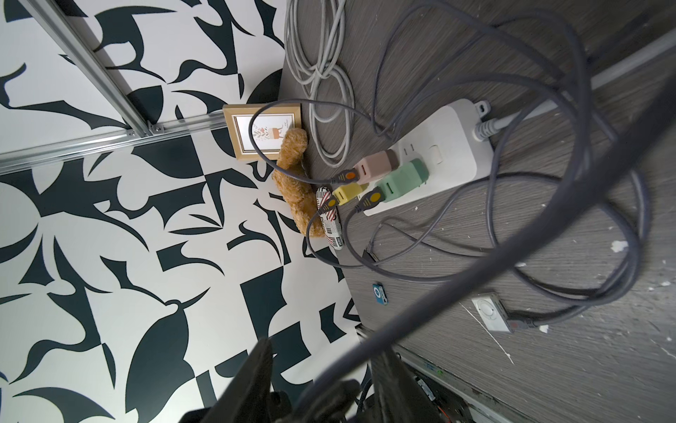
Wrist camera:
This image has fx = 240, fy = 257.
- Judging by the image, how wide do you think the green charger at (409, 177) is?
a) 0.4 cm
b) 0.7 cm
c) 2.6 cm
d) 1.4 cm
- c)
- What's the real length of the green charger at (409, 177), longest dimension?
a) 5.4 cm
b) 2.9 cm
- a)
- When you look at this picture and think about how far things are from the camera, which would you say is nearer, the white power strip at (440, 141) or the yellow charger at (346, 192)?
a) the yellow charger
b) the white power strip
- b)
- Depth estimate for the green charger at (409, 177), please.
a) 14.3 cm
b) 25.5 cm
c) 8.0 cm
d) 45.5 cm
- b)
